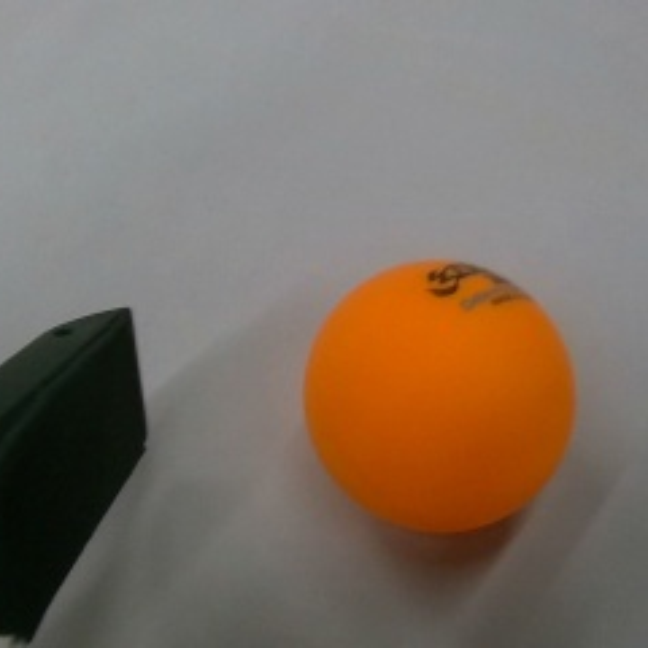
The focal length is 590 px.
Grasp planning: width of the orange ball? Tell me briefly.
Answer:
Roughly 3.8 cm.
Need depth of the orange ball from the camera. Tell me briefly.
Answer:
About 7.4 cm from the camera.
